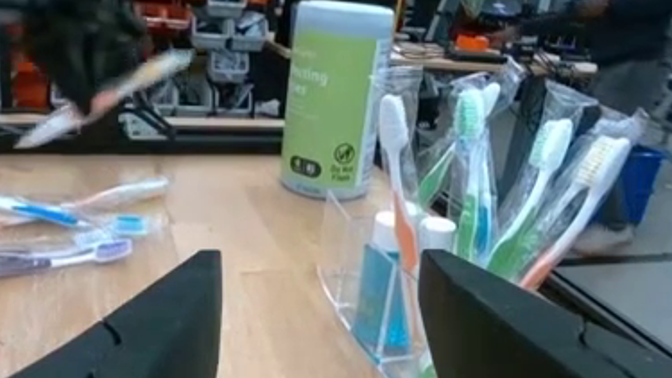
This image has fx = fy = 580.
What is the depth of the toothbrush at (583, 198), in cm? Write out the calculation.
Physical span ~ 7.3 cm
Edge pixels: (542, 282), (614, 138)
Span in pixels = sqrt((614 - 542)**2 + (282 - 138)**2) = 161 px
Distance = focal length * physical span / span in pixels = 580 * 7.3 / 161 = 26.3 cm
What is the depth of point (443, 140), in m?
0.29
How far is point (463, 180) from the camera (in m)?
0.29
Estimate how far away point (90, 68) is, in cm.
49.4
